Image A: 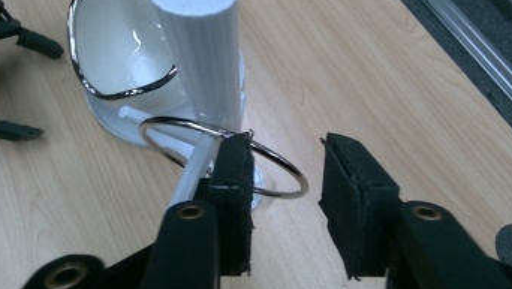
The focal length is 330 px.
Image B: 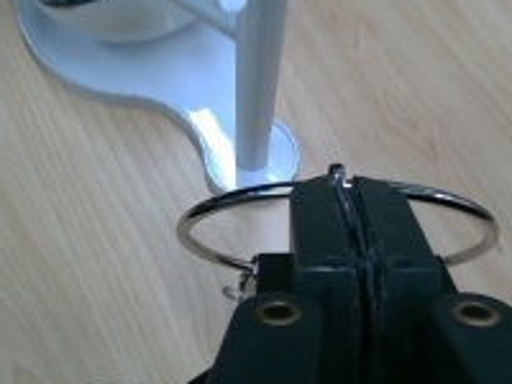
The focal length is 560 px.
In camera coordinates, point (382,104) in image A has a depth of 357 millimetres.
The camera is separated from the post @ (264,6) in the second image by 197 millimetres.
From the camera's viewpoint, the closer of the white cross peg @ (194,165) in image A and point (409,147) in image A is the white cross peg @ (194,165) in image A.
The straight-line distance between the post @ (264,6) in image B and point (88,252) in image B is 198 millimetres.
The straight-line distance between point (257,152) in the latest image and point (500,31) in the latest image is 221 millimetres.
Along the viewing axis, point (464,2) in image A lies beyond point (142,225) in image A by 872 millimetres.
